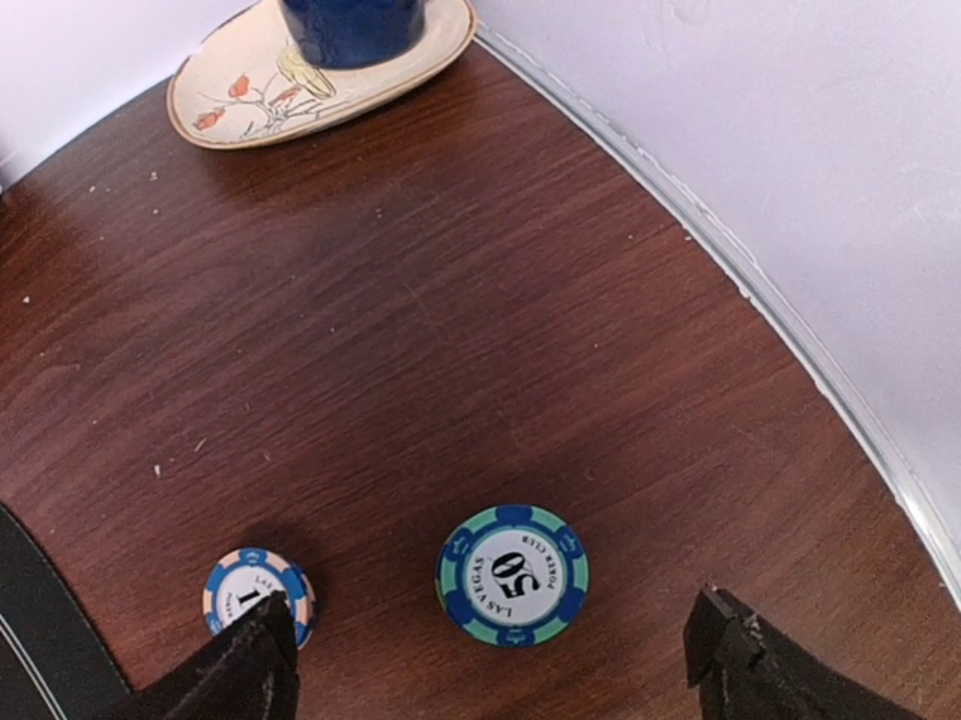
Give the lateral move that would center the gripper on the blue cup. 8.5 cm left.
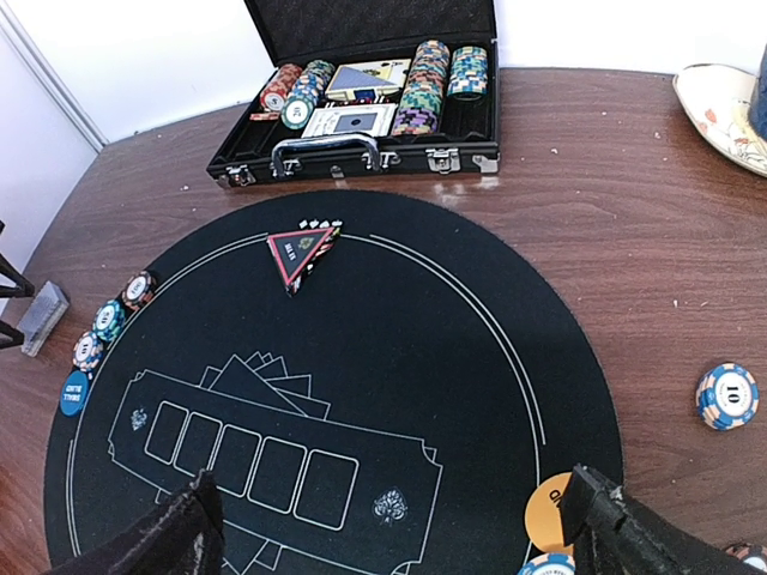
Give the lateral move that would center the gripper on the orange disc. 8.0 cm right.
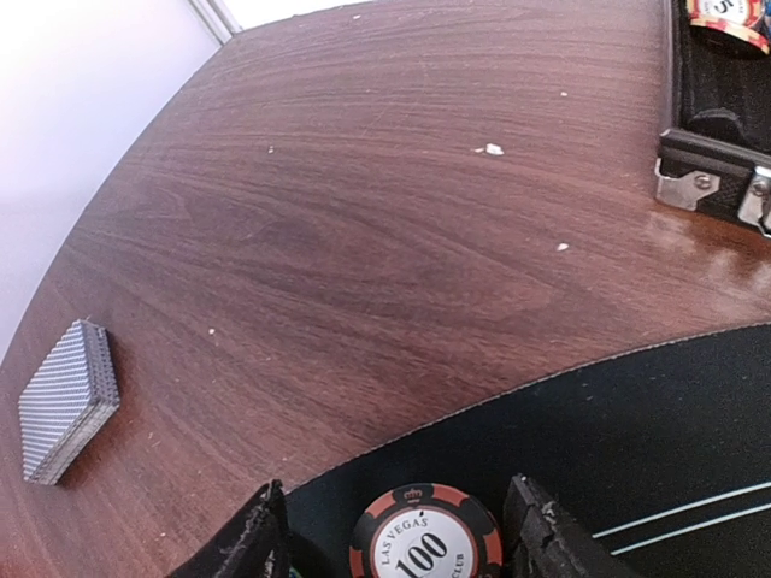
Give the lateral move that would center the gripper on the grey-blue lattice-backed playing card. 16.5 cm left.
